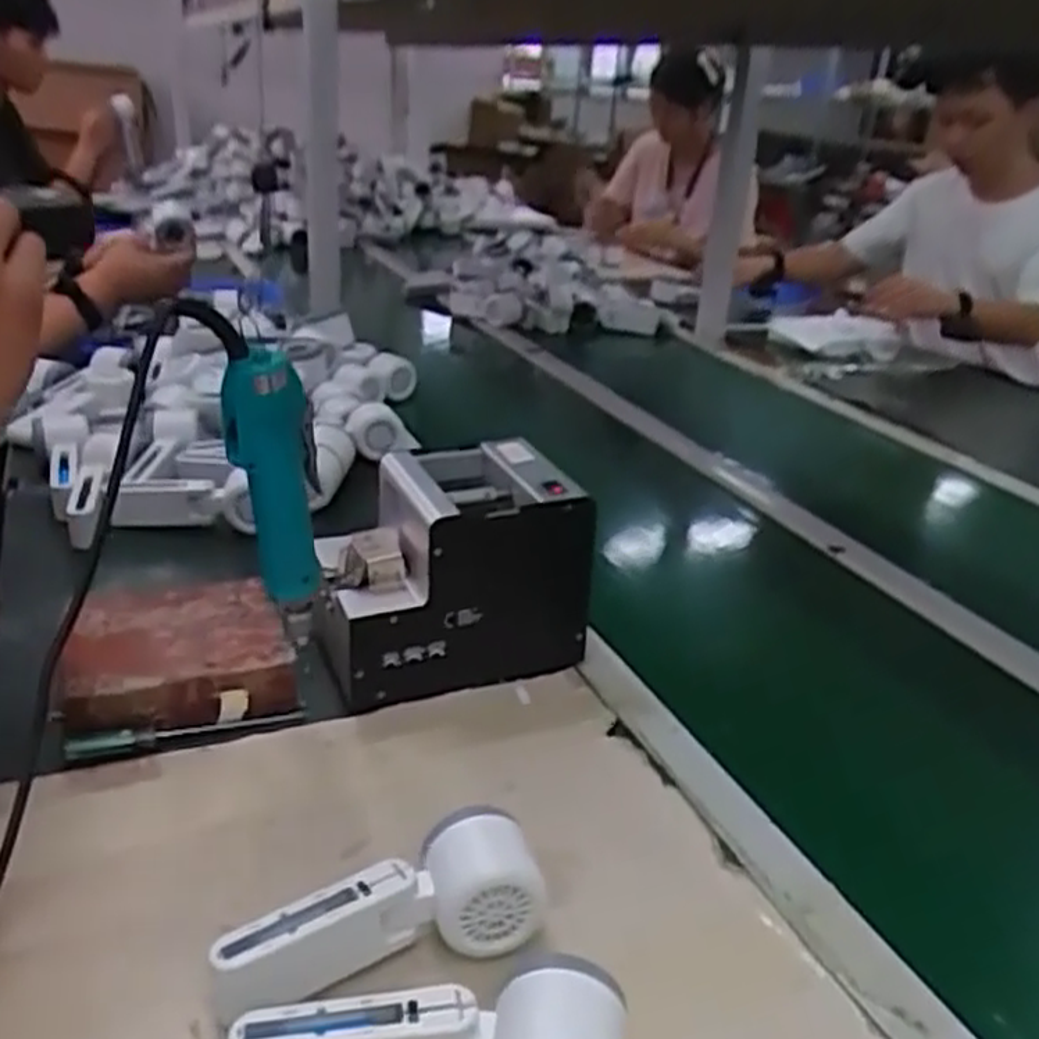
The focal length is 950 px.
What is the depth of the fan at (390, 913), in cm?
48.1
